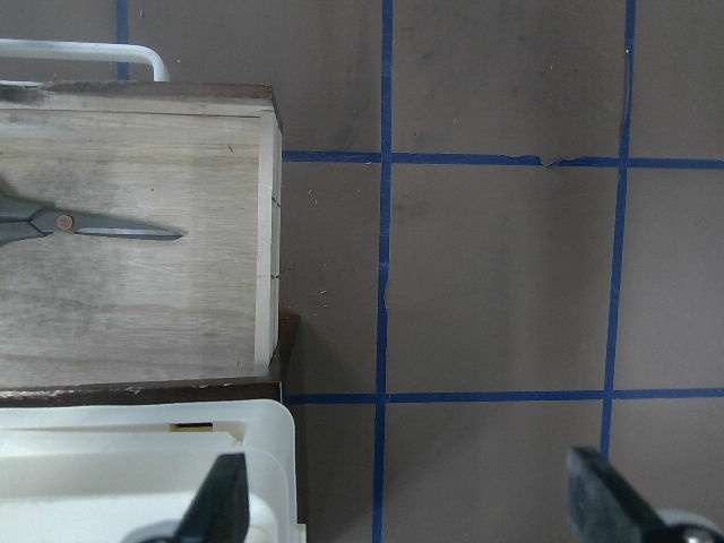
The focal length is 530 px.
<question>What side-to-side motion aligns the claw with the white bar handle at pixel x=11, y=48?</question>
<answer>24.8 centimeters left</answer>
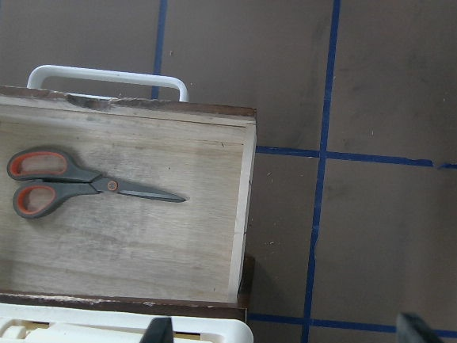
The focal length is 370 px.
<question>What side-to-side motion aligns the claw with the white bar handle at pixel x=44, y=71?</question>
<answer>23.6 centimeters left</answer>
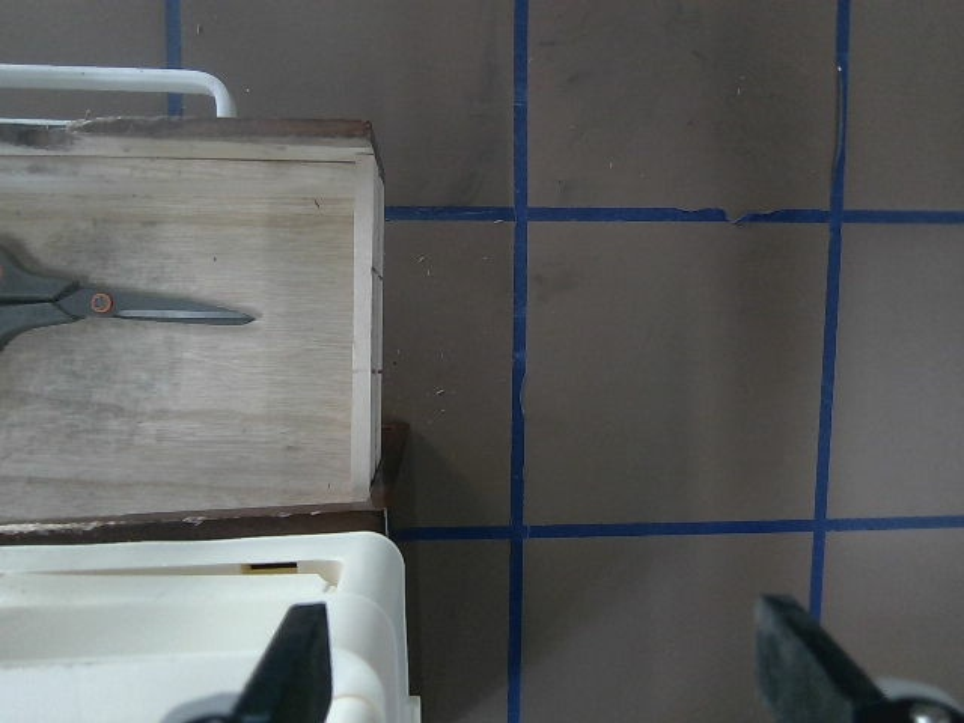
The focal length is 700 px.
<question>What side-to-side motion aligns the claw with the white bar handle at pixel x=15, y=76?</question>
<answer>25.4 centimeters left</answer>
